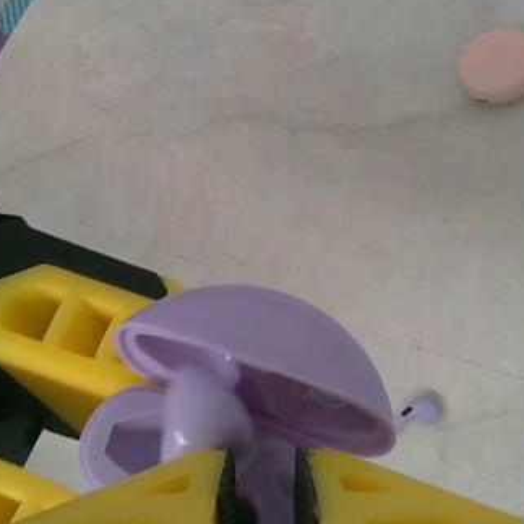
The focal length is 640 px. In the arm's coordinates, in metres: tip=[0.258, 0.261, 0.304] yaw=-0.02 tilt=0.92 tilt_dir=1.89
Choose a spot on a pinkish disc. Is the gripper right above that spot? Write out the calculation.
Pinkish disc: at (500, 67)
Going straight down, the gripper lands at: (281, 483)
Offset right in the image ≈ 0.045 m
Offset up in the image ≈ 0.246 m
Image right, in the arm's axes = (cos(yaw), sin(yaw)) = (cos(-0.02), sin(-0.02)) = (1.000, -0.020)
Image up, in the arm's axes = (-sin(yaw), cos(yaw)) = (0.020, 1.000)
Move = offset right × image right + offset up × image up = 0.045 × (1.000, -0.020) + 0.246 × (0.020, 1.000) = (0.050, 0.245) m
Target = tip + move = (0.258, 0.261) + (0.050, 0.245) = (0.308, 0.506) m
Length of the move = √(0.050² + 0.245²) = 0.250 m
Lined up (within 0.02 m)? 0.250 ≥ 0.02, so no
